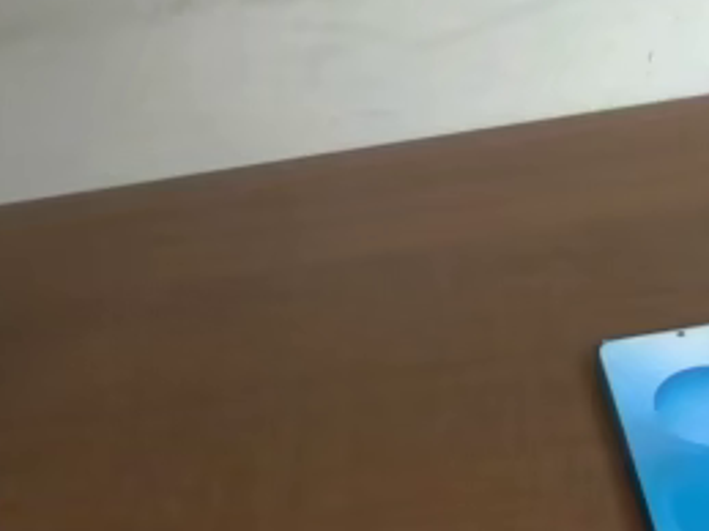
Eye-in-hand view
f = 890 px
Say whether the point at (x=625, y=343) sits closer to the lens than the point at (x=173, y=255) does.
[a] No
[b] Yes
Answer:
[b]
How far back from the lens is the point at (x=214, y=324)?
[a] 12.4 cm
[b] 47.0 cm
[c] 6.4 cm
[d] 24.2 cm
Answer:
[b]
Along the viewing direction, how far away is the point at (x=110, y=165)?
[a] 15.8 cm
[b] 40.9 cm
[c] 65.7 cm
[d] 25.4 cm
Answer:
[c]
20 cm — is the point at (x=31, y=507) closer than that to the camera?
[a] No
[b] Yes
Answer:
[a]
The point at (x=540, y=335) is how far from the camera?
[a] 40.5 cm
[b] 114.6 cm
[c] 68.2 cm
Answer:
[a]
